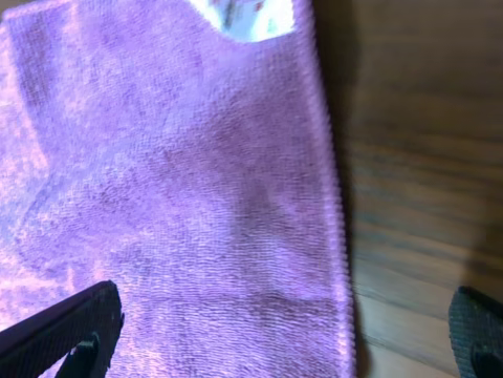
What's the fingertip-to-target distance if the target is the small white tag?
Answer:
about 9.0cm
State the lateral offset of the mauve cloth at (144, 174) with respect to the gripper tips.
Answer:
left 5.4cm
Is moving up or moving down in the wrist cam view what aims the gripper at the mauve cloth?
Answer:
up
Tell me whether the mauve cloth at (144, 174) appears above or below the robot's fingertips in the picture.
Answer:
above
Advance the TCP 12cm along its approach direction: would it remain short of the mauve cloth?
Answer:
no
